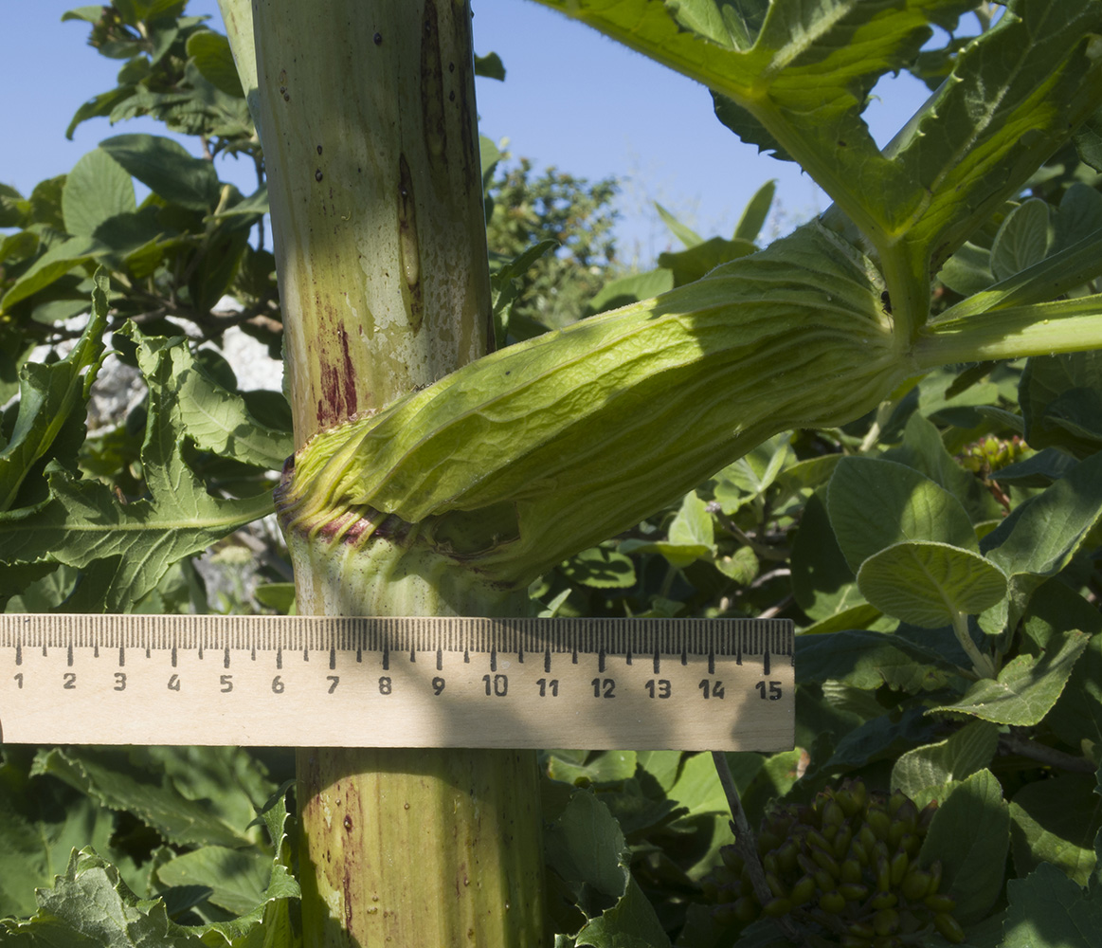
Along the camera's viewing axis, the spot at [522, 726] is 272 millimetres out.
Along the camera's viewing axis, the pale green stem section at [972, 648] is 319 millimetres out.
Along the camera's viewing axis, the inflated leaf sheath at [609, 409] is 244 millimetres out.
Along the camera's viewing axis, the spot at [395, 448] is 253 millimetres out.
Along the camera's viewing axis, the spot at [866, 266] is 251 millimetres out.
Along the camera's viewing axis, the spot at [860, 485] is 327 millimetres out.
